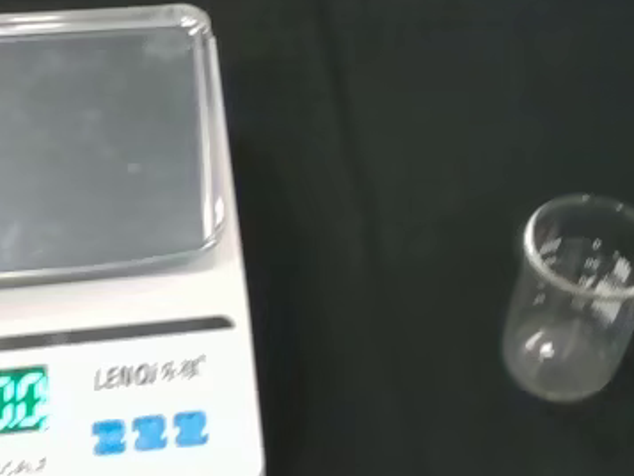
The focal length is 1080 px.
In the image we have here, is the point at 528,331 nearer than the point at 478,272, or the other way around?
the point at 528,331

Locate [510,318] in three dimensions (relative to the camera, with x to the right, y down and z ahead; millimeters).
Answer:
(82, 34, 467)

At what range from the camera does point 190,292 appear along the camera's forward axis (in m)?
0.44

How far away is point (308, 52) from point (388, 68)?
0.05 meters

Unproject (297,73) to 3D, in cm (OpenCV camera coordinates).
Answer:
(-1.1, -9.2, 60.8)

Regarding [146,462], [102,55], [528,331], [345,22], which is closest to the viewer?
[146,462]

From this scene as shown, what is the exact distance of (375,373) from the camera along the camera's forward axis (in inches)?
18.89

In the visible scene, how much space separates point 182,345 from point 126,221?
0.06m

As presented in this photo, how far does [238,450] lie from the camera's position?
41.9cm

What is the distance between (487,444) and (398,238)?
4.61 inches

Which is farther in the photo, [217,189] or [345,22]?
[345,22]

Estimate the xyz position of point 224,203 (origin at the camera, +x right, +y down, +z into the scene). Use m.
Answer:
(-0.039, -0.015, 0.461)

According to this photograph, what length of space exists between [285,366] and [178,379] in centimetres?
6.9

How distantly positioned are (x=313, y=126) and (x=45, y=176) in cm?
17.1

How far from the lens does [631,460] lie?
45.9 cm

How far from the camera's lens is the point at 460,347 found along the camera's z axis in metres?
0.49

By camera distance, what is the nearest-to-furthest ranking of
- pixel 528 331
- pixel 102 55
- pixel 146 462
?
pixel 146 462 < pixel 528 331 < pixel 102 55

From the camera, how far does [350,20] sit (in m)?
0.64

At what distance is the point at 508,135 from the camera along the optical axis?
0.58 meters

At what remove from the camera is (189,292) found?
43.7cm

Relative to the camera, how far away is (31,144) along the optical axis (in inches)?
18.48

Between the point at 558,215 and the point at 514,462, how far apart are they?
4.08 inches
